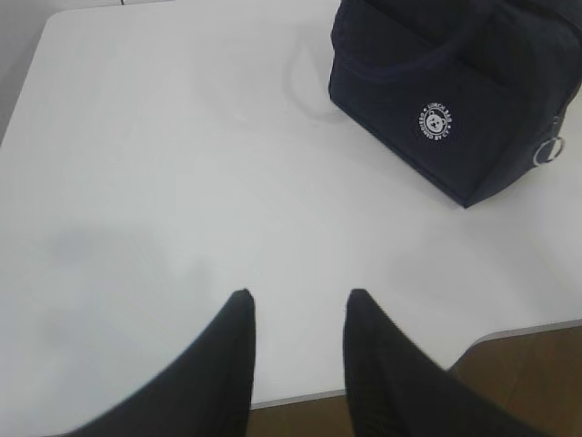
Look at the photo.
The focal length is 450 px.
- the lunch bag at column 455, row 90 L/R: Right.
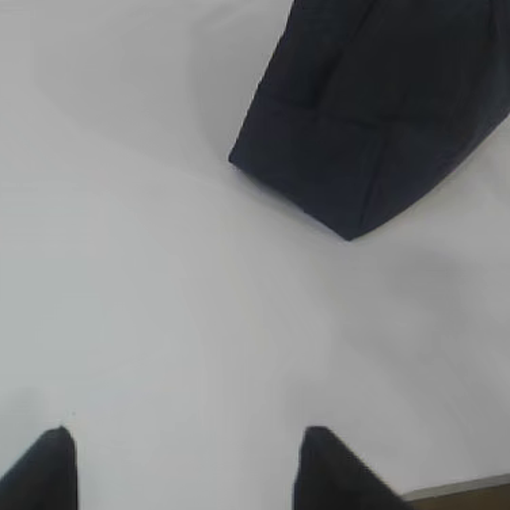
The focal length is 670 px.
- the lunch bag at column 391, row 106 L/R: Right.
